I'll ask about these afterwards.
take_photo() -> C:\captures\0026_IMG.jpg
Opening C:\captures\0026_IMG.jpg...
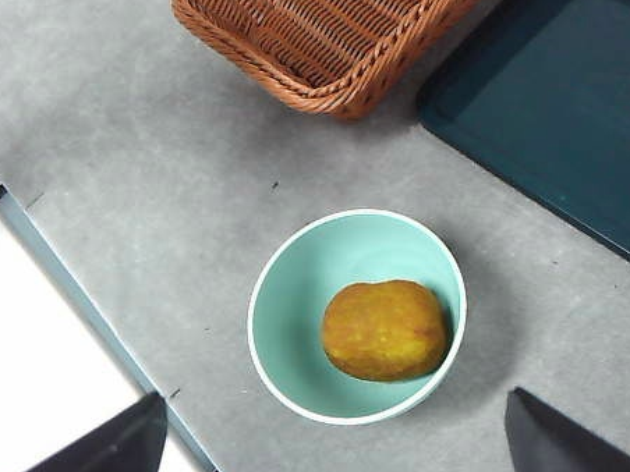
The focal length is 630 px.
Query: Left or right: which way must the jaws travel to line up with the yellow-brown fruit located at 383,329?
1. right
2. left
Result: 1
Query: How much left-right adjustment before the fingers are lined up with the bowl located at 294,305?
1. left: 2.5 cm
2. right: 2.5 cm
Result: 1
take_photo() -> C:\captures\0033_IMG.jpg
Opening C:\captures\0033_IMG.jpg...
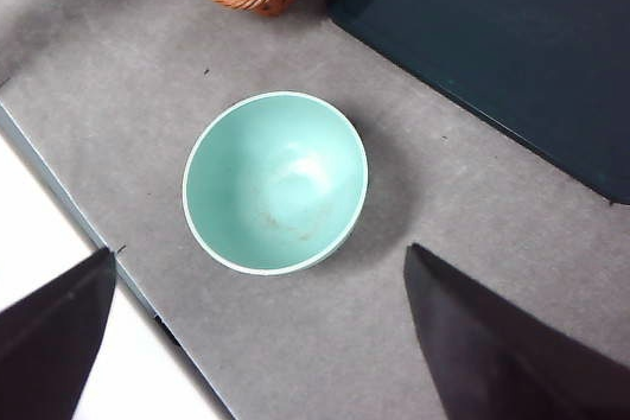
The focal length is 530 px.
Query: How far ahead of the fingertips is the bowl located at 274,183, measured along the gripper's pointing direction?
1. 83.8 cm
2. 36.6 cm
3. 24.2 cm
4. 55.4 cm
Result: 3
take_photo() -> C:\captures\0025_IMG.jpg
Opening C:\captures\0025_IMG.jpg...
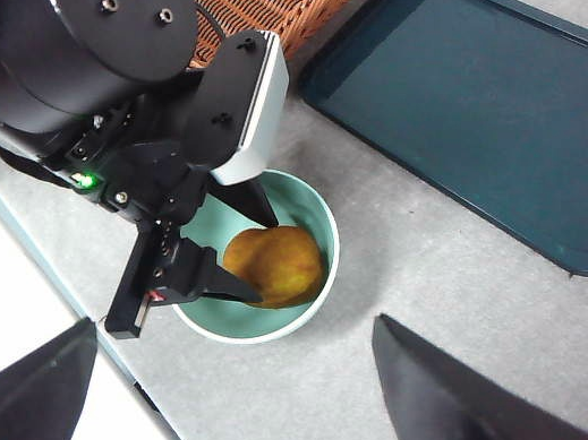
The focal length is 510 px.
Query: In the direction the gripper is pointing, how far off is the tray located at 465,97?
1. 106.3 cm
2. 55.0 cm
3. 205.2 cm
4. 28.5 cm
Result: 4
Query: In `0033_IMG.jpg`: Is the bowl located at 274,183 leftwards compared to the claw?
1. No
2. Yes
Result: 1
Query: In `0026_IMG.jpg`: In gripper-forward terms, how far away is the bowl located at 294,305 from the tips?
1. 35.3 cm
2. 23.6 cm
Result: 2
